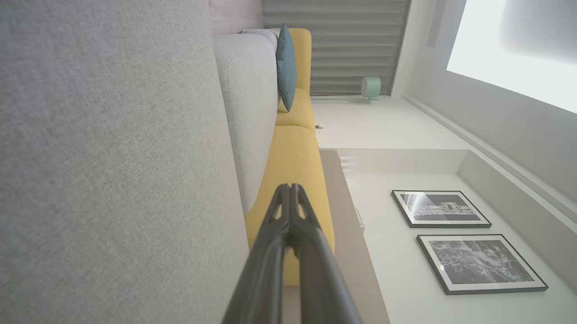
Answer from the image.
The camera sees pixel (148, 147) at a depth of 186 mm.
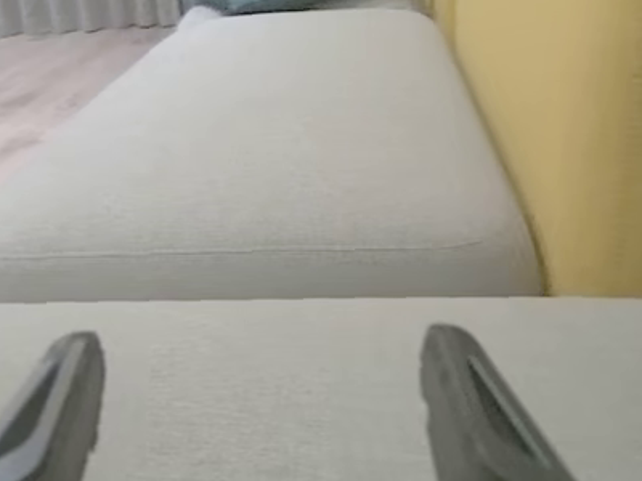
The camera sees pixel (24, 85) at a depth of 2854 mm.
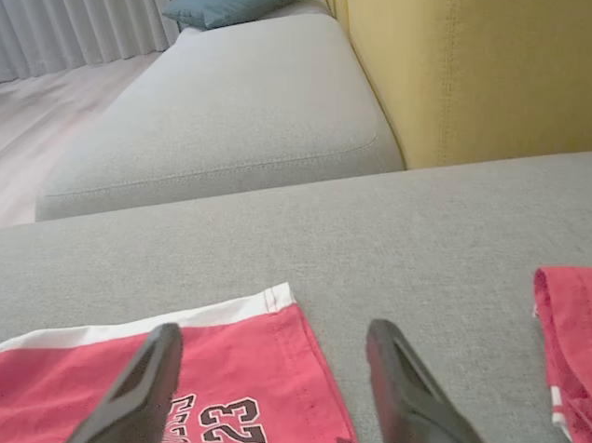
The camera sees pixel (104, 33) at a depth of 3659 mm.
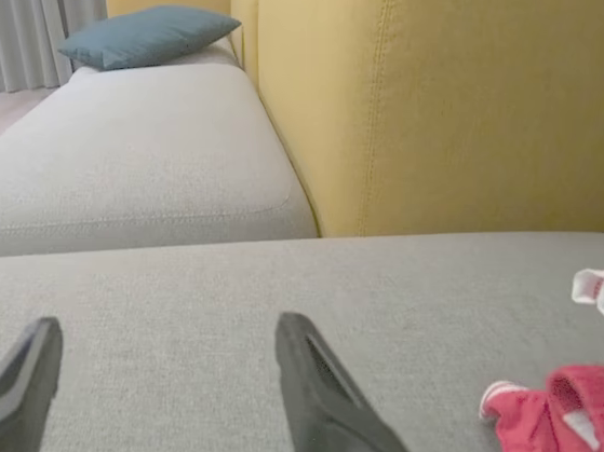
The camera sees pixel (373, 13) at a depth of 563 mm.
